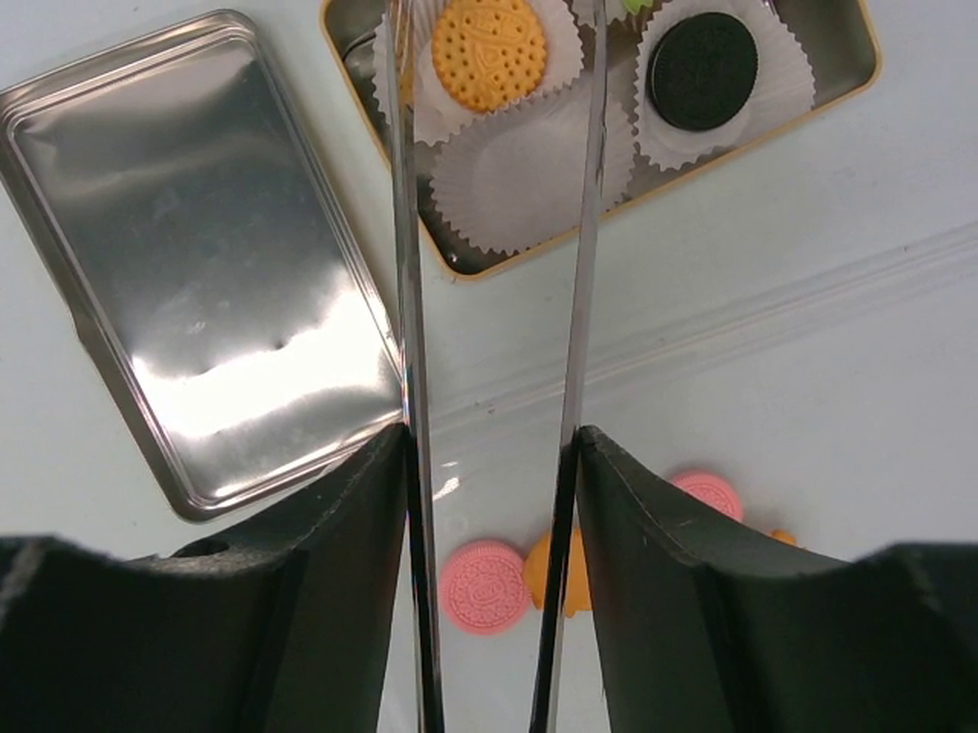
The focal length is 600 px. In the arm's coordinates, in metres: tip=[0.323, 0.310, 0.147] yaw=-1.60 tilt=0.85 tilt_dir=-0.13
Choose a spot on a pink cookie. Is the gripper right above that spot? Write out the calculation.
Pink cookie: pixel (485, 585)
Where the gripper would land: (465, 395)
Error right in the image ≈ 0.009 m
Error up in the image ≈ -0.089 m
Image right, in the arm's axes = (cos(yaw), sin(yaw)) = (cos(-1.60), sin(-1.60)) = (-0.029, -1.000)
Image up, in the arm's axes = (-sin(yaw), cos(yaw)) = (1.000, -0.029)
Move = error right · image right + error up · image up = 0.009 · (-0.029, -1.000) + (-0.089) · (1.000, -0.029) = (-0.089, -0.006) m
New position = tip + move = (0.323, 0.310) + (-0.089, -0.006) = (0.234, 0.304) m
Length of the move = √((-0.089)² + (-0.006)²) = 0.089 m
Lined up (within 0.02 m)? 0.089 ≥ 0.02, so no
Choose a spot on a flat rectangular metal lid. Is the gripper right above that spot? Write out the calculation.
Flat rectangular metal lid: pixel (199, 261)
Where the gripper would land: (465, 395)
Error right in the image ≈ -0.116 m
Error up in the image ≈ 0.061 m
Image right, in the arm's axes = (cos(yaw), sin(yaw)) = (cos(-1.60), sin(-1.60)) = (-0.029, -1.000)
Image up, in the arm's axes = (-sin(yaw), cos(yaw)) = (1.000, -0.029)
Move = error right · image right + error up · image up = -0.116 · (-0.029, -1.000) + 0.061 · (1.000, -0.029) = (0.064, 0.114) m
New position = tip + move = (0.323, 0.310) + (0.064, 0.114) = (0.387, 0.424) m
Length of the move = √(0.064² + 0.114²) = 0.131 m
Lined up (within 0.02 m)? 0.131 ≥ 0.02, so no
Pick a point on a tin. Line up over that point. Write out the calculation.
Tin: pixel (459, 268)
Where the gripper would land: (465, 395)
Error right in the image ≈ -0.004 m
Error up in the image ≈ 0.053 m
Image right, in the arm's axes = (cos(yaw), sin(yaw)) = (cos(-1.60), sin(-1.60)) = (-0.029, -1.000)
Image up, in the arm's axes = (-sin(yaw), cos(yaw)) = (1.000, -0.029)
Move = error right · image right + error up · image up = -0.004 · (-0.029, -1.000) + 0.053 · (1.000, -0.029) = (0.053, 0.002) m
New position = tip + move = (0.323, 0.310) + (0.053, 0.002) = (0.376, 0.312) m
Length of the move = √(0.053² + 0.002²) = 0.053 m
Already lined up (within 0.02 m)? 0.053 ≥ 0.02, so no
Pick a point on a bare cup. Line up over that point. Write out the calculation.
Bare cup: pixel (512, 184)
Where the gripper would land: (465, 395)
Error right in the image ≈ 0.021 m
Error up in the image ≈ 0.094 m
Image right, in the arm's axes = (cos(yaw), sin(yaw)) = (cos(-1.60), sin(-1.60)) = (-0.029, -1.000)
Image up, in the arm's axes = (-sin(yaw), cos(yaw)) = (1.000, -0.029)
Move = error right · image right + error up · image up = 0.021 · (-0.029, -1.000) + 0.094 · (1.000, -0.029) = (0.093, -0.024) m
New position = tip + move = (0.323, 0.310) + (0.093, -0.024) = (0.416, 0.286) m
Length of the move = √(0.093² + (-0.024)²) = 0.096 m
Already lined up (within 0.02 m)? 0.096 ≥ 0.02, so no
